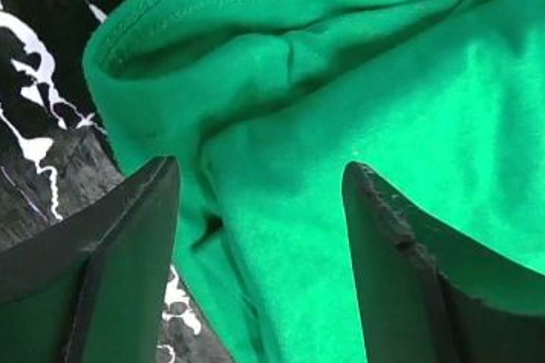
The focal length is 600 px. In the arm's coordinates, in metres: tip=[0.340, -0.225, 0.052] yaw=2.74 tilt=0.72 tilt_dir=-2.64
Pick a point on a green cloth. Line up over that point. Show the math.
Green cloth: at (478, 35)
Going straight down, the gripper lands at: (226, 150)
Offset right in the picture ≈ 0.089 m
Offset up in the picture ≈ 0.026 m
Picture right, in the arm's axes = (cos(yaw), sin(yaw)) = (cos(2.74), sin(2.74)) = (-0.920, 0.391)
Picture up, in the arm's axes = (-sin(yaw), cos(yaw)) = (-0.391, -0.920)
Move = offset right × picture right + offset up × picture up = 0.089 × (-0.920, 0.391) + 0.026 × (-0.391, -0.920) = (-0.092, 0.011) m
New position = tip + move = (0.340, -0.225) + (-0.092, 0.011) = (0.248, -0.214) m
Length of the move = √((-0.092)² + 0.011²) = 0.093 m
Lined up to begin with (within 0.02 m)? 0.093 ≥ 0.02, so no
